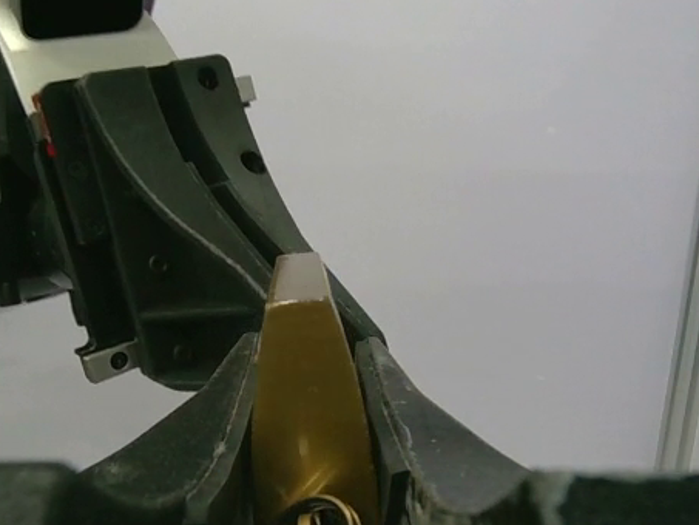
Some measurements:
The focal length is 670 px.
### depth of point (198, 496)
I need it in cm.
Roughly 6.7 centimeters.

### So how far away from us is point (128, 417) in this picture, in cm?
Approximately 76.3 centimeters.

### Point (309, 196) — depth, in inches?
About 29.6 inches from the camera.

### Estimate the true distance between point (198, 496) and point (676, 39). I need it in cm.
86.8 centimeters or so.

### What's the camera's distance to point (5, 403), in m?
Point (5, 403) sits about 0.735 meters away.

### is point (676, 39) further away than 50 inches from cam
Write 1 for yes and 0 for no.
0

